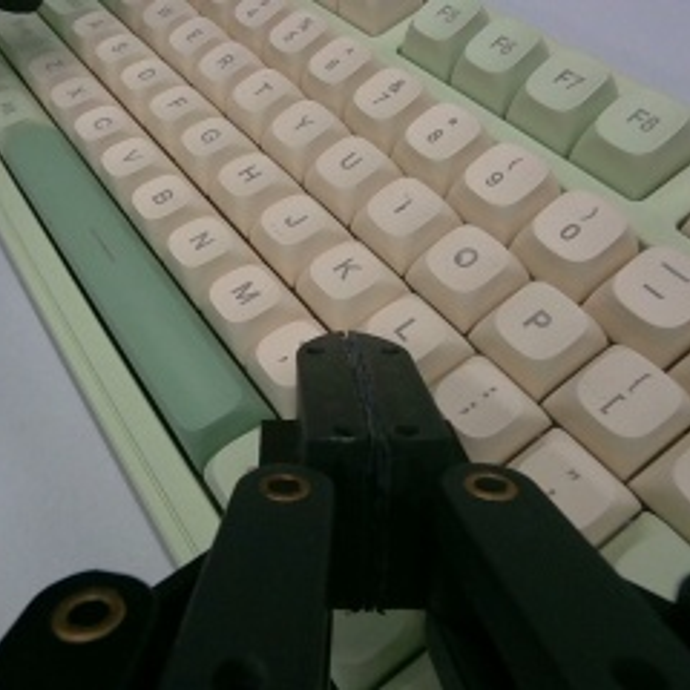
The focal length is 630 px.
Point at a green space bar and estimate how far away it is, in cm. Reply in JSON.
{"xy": [211, 406], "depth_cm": 11.6}
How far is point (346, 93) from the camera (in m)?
0.153
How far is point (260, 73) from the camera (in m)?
0.164
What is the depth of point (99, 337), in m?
0.134
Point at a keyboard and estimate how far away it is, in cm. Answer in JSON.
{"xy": [268, 171], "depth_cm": 14.5}
